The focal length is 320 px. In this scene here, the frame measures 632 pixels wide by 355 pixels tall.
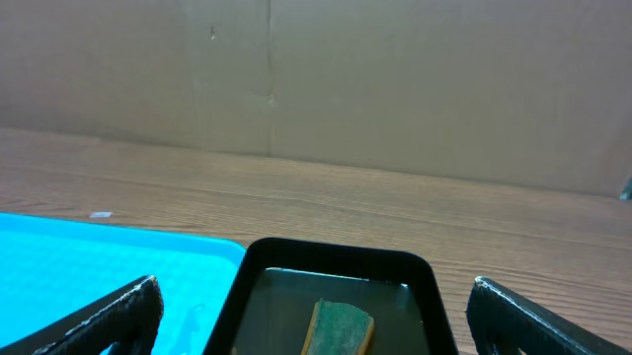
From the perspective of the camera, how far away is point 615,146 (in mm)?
548

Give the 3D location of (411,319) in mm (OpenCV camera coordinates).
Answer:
(95, 138, 307)

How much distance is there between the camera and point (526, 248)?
0.42 m

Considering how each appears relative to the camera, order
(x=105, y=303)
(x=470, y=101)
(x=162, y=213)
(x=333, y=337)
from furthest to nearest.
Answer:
(x=470, y=101) → (x=162, y=213) → (x=333, y=337) → (x=105, y=303)

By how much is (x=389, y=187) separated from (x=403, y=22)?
272 mm

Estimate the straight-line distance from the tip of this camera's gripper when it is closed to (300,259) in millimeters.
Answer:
262

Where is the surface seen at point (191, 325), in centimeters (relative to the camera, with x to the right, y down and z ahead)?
(-10.9, 13.4, 28.5)

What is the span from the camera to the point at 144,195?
48.8cm

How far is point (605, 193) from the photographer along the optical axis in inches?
23.19

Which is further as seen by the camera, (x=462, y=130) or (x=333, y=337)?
(x=462, y=130)

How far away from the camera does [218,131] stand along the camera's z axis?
0.65 m

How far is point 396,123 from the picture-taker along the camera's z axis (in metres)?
0.59

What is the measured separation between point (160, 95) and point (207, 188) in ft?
0.81

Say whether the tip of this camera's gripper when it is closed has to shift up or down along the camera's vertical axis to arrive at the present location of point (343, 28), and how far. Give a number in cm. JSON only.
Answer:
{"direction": "up", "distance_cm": 28.0}

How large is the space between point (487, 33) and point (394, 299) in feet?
1.43

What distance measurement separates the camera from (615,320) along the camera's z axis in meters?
0.32

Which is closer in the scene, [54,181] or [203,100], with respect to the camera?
[54,181]

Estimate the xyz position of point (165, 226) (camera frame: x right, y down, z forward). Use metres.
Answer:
(-0.196, 0.067, 0.423)

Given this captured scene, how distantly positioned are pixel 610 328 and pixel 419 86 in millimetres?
404

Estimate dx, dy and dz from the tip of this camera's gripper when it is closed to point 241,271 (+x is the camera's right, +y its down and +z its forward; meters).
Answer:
(-0.068, 0.056, 0.211)

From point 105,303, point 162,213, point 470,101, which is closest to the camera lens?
point 105,303

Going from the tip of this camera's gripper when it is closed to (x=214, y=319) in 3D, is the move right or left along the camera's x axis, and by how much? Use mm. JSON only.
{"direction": "left", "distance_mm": 90}

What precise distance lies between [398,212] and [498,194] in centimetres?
21.0

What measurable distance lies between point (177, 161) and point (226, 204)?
196mm

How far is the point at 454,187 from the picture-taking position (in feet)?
1.89

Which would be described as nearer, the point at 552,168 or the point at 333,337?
the point at 333,337

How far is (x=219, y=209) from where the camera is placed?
46.6 cm
